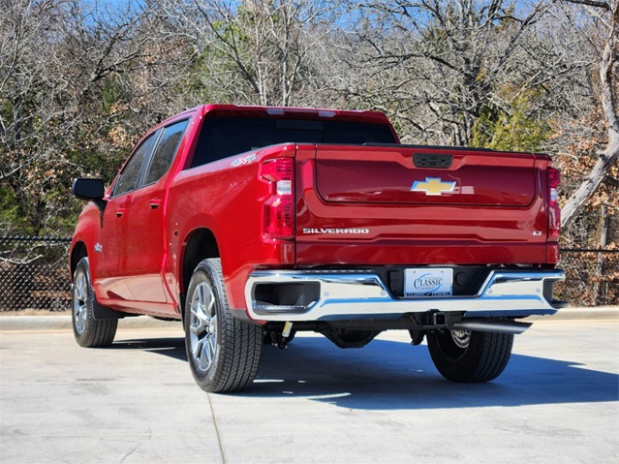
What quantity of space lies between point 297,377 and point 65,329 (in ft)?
17.1

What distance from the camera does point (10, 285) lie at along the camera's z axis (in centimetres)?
1687

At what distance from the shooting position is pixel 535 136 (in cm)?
2099

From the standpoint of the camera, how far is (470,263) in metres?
6.40

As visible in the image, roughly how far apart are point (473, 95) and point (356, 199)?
56.9 feet

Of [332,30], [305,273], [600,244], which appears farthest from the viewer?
[600,244]

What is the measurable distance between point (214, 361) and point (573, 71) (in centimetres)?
1806

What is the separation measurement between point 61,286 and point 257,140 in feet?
36.6

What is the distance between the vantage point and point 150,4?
2236 cm

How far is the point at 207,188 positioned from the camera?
6.81m

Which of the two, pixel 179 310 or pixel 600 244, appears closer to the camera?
pixel 179 310

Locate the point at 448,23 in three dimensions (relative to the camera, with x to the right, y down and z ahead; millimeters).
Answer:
(3303, -4967, 23223)

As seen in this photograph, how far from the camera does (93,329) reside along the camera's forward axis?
9.80 meters

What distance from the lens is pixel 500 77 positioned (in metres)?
22.6

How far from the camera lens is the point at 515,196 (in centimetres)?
651

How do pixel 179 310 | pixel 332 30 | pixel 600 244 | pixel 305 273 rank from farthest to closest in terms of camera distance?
pixel 600 244 → pixel 332 30 → pixel 179 310 → pixel 305 273

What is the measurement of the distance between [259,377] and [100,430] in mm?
2455

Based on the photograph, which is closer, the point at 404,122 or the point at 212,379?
the point at 212,379

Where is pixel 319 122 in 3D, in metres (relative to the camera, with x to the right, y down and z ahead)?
(0.08, -0.91, 8.12)

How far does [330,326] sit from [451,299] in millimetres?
833

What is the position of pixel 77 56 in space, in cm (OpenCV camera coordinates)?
(-532, -401, 2227)

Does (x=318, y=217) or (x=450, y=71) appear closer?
(x=318, y=217)

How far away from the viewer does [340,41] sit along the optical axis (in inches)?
891
